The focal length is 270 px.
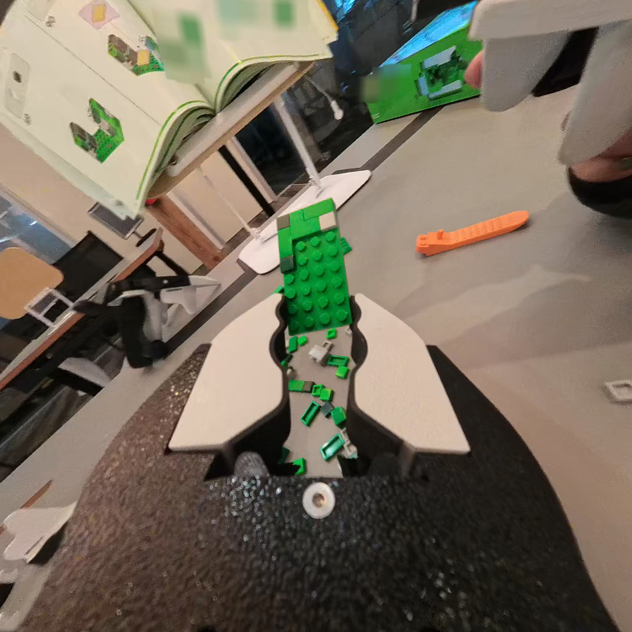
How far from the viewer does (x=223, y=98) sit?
30.3cm

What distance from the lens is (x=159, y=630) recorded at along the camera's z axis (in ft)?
0.119

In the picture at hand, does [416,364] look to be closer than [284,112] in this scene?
Yes

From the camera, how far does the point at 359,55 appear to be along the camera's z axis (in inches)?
123.33

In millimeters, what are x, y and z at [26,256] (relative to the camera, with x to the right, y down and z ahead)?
(-1418, -290, 1301)

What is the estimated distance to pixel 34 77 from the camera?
0.269m

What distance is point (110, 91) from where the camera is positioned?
0.862 ft

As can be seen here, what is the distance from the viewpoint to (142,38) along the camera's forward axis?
0.268 meters

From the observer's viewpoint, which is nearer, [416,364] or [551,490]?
[551,490]

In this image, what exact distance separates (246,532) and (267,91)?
0.420m

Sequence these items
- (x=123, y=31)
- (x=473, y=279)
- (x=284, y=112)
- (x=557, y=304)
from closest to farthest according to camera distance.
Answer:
(x=557, y=304)
(x=473, y=279)
(x=123, y=31)
(x=284, y=112)

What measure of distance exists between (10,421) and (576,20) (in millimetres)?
5583

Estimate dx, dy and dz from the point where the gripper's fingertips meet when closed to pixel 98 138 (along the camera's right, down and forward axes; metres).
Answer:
(-0.229, -0.177, 0.134)

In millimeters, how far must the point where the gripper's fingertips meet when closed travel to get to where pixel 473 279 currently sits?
112

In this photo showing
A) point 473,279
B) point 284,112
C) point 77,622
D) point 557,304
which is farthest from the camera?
point 284,112

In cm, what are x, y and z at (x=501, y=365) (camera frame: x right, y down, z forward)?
(9.5, 2.6, 13.6)

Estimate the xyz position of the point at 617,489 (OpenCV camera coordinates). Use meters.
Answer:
(0.104, 0.060, 0.092)

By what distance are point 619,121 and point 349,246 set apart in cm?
21.6

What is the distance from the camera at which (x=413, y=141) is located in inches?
15.22

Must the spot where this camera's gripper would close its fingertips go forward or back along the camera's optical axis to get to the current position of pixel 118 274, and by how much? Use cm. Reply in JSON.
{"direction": "forward", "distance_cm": 125.9}

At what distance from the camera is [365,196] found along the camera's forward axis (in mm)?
359

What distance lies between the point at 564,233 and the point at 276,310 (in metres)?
0.184

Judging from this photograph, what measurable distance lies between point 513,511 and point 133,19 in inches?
18.29

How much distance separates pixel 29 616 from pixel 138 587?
0.018 m

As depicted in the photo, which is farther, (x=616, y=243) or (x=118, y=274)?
(x=118, y=274)

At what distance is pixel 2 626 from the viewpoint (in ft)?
0.797

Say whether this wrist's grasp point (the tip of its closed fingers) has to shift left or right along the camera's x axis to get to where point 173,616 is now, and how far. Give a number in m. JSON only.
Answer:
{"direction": "left", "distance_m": 0.021}
